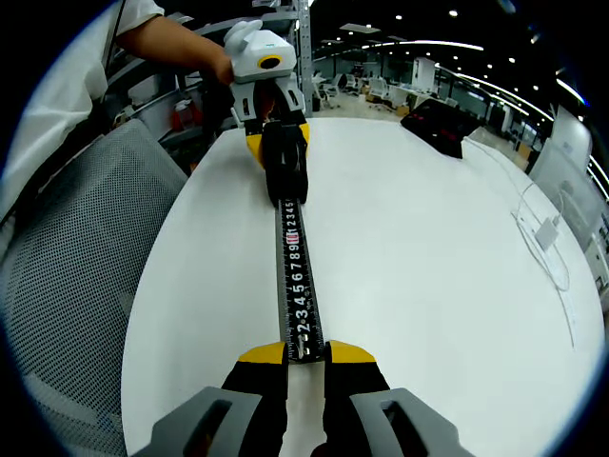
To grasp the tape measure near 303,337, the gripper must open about 2.5 cm.
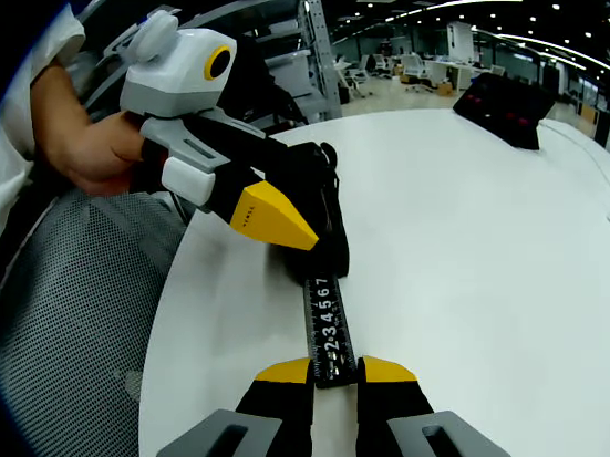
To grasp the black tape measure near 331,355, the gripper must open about 2.3 cm.
